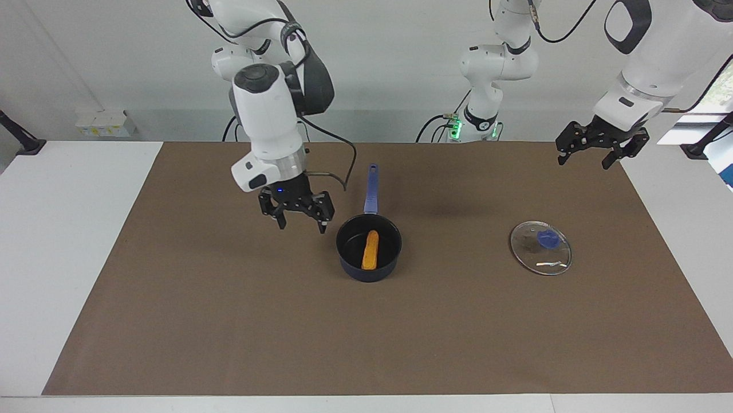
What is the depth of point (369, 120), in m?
1.991
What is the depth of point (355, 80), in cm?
176.6
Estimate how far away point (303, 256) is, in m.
0.977
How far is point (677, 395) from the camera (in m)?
0.789
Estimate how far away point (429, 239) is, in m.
1.016
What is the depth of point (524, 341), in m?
0.846
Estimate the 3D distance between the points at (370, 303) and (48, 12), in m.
1.799
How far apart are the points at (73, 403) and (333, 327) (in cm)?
57.7
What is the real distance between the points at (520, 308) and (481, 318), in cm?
10.6
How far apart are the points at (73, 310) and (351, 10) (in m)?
1.425
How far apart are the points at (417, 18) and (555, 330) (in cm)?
132.9
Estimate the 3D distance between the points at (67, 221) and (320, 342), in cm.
83.3
